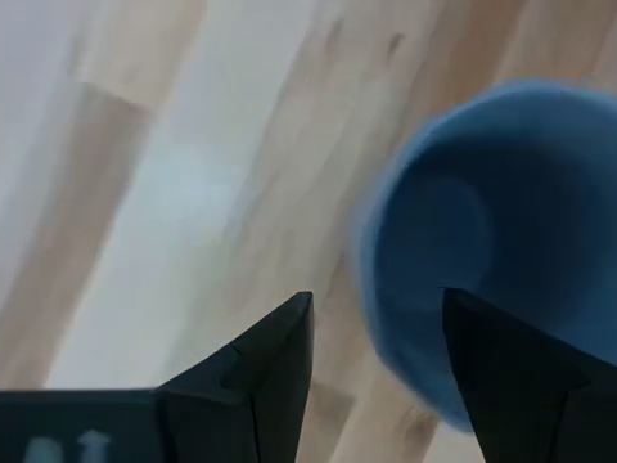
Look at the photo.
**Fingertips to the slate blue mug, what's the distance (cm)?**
9.0 cm.

